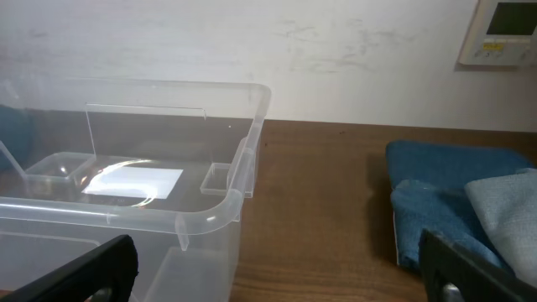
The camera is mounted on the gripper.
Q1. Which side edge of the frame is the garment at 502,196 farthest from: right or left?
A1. Left.

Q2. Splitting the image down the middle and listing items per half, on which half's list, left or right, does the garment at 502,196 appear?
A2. Right.

